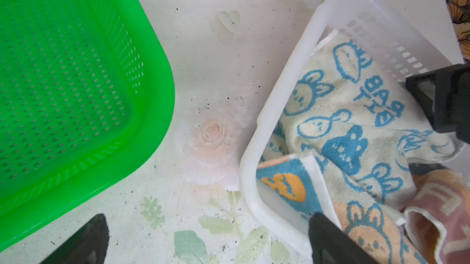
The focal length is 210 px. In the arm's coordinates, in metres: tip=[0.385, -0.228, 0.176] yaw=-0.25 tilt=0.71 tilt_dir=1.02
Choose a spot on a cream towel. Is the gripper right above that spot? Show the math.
Cream towel: at (349, 111)
Where the gripper would land: (175, 184)
Gap right in the picture ~ 0.185 m
Gap up in the picture ~ 0.075 m
Picture right, in the arm's axes = (cos(yaw), sin(yaw)) = (cos(-0.25), sin(-0.25)) = (0.969, -0.247)
Picture up, in the arm's axes = (-sin(yaw), cos(yaw)) = (0.247, 0.969)
Move = gap right * picture right + gap up * picture up = 0.185 * (0.969, -0.247) + 0.075 * (0.247, 0.969) = (0.198, 0.027) m
New position = tip + move = (0.385, -0.228) + (0.198, 0.027) = (0.583, -0.201) m
Distance to move = sqrt(0.198**2 + 0.027**2) = 0.200 m
Lined up (within 0.02 m)? 0.200 >= 0.02, so no
